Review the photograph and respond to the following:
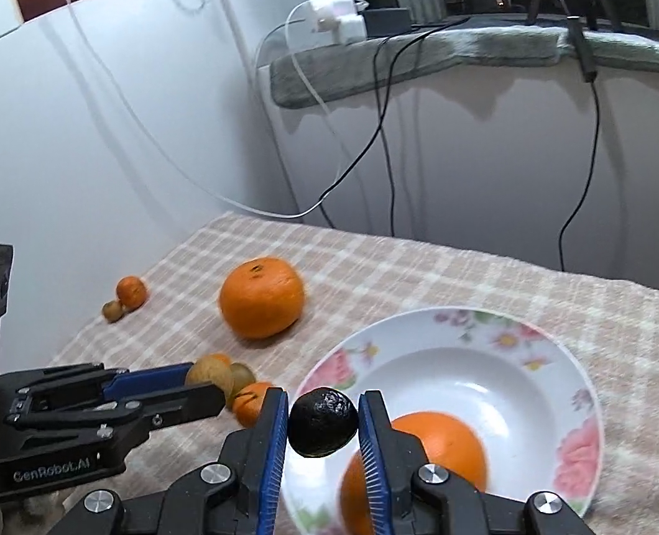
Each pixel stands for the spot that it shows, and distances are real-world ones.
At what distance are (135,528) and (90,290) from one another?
47.0 cm

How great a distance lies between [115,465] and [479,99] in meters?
0.47

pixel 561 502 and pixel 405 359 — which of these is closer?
pixel 561 502

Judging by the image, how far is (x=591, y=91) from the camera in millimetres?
304

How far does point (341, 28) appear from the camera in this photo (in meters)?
0.45

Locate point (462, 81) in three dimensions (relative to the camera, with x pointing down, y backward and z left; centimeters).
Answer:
(-22.2, -39.7, -15.6)

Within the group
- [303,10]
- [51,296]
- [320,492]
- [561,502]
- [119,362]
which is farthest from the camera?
[303,10]

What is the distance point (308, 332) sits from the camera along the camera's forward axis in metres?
0.32

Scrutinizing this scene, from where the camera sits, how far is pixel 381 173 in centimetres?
55.9

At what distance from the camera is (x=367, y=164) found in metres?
0.56

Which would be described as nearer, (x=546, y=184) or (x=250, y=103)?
(x=546, y=184)

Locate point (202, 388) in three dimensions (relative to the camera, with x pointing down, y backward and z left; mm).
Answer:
(60, -177, 63)

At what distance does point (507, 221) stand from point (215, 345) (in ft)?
1.28

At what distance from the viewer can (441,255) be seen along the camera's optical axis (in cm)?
35.6

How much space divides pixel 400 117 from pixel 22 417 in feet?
1.65

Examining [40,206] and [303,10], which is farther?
[303,10]

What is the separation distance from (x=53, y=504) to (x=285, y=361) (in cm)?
20.3

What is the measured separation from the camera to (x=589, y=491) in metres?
0.13

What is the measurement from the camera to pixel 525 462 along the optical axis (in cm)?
17.1

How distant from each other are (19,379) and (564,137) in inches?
21.03

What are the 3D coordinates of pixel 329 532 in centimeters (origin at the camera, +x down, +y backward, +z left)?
(12.7, -15.3, -0.1)

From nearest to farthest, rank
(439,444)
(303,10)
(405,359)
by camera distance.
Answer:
(439,444)
(405,359)
(303,10)

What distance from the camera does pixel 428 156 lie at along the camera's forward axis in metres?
0.49
